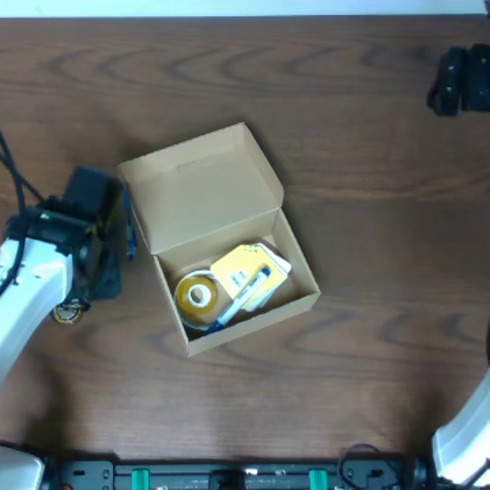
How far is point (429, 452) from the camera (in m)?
0.700
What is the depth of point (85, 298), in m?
0.763
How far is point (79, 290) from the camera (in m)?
0.721
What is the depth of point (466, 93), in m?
0.611
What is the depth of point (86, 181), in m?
0.663
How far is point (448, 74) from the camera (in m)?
0.628
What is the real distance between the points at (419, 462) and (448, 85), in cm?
41.3
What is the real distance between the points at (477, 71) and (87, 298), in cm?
49.8
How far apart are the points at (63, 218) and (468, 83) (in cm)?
41.7
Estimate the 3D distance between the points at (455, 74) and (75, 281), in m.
0.433
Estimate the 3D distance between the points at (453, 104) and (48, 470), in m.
0.587
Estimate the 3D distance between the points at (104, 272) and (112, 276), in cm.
1.1
